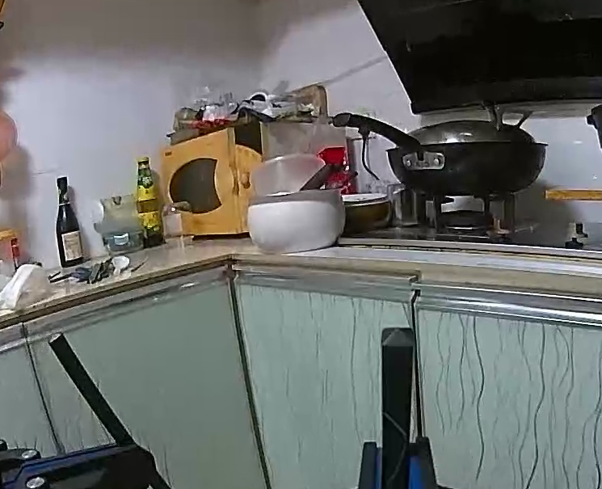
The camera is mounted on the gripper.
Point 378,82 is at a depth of 140 cm.
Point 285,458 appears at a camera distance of 102 cm.
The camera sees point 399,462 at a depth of 10 cm.
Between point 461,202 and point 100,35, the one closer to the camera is point 461,202.
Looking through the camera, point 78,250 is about 131 cm away.
